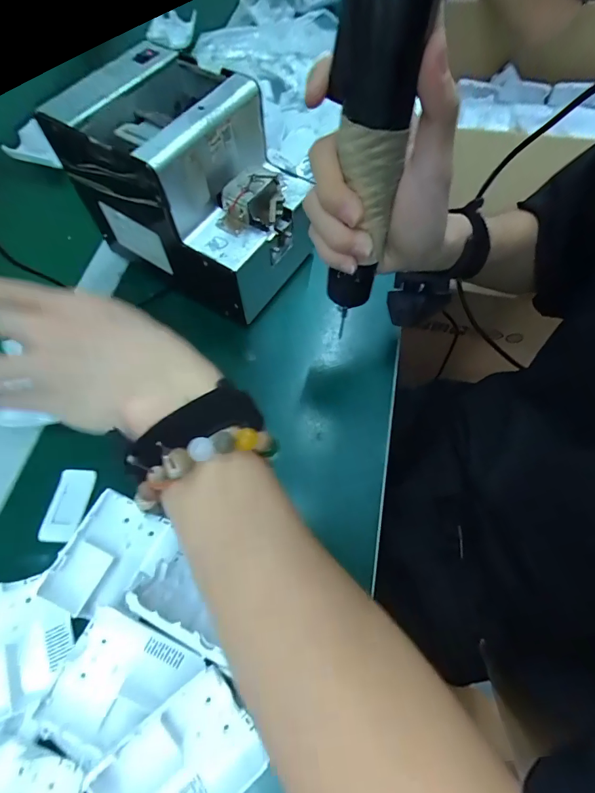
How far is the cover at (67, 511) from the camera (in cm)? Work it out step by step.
Edge pixels: (82, 470), (53, 543)
True size ≈ 6.2 cm
Size in pixels = √((82 - 53)² + (543 - 470)²) = 79 px
Focal length ≈ 390 px
Distance = focal length × true size / size in pixels = 390 × 6.2 / 79 = 30.6 cm
